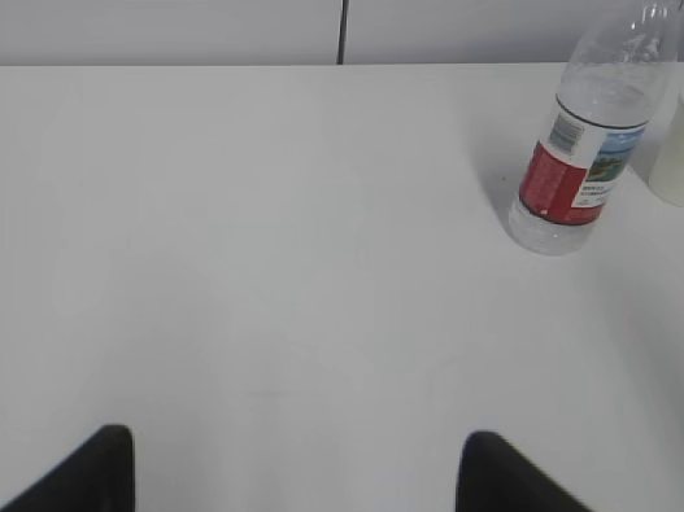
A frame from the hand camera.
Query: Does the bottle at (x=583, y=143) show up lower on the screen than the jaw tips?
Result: No
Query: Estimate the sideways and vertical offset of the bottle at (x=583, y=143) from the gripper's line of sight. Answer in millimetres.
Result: Right by 188 mm, up by 11 mm
